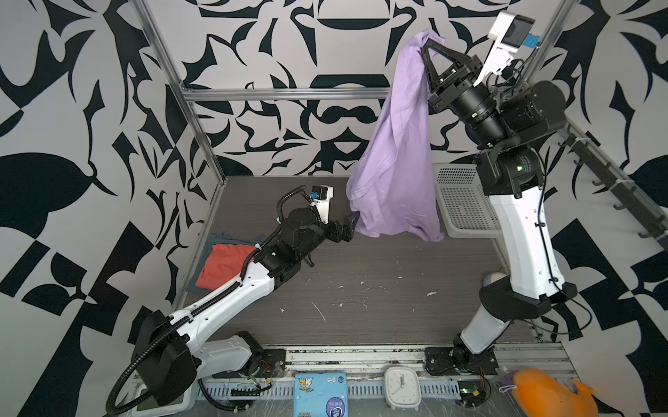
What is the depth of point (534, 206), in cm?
41.5
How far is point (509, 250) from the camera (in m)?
0.454
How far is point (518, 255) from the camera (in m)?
0.437
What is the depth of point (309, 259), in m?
0.677
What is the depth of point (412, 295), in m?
0.884
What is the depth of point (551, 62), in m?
0.827
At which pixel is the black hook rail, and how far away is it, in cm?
(614, 179), 60.1 cm
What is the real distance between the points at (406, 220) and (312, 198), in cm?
36.4
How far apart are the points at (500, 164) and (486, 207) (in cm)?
79.5
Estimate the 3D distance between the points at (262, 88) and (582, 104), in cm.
98.0
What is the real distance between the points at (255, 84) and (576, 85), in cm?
99.2
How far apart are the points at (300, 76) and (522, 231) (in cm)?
82.1
